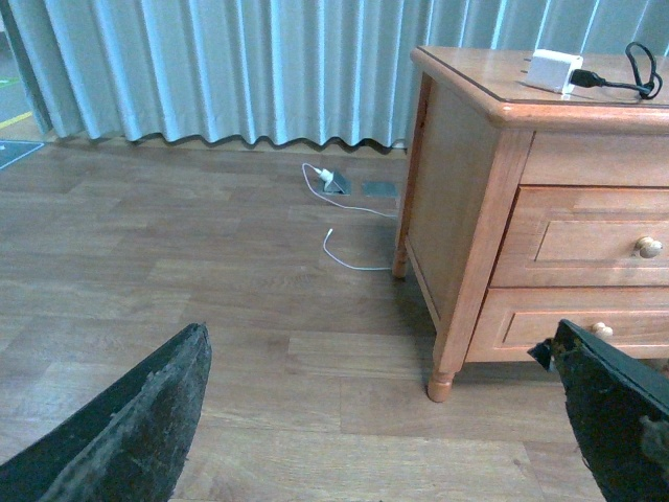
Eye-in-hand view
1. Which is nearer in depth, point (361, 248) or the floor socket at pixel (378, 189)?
point (361, 248)
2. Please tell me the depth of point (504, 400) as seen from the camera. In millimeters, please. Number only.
727
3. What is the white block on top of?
The wooden cabinet.
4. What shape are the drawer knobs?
Round.
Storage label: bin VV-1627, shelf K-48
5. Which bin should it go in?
It should go in bin VV-1627.
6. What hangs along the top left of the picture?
It is a light blue curtain.
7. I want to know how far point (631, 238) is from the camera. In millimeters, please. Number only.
531
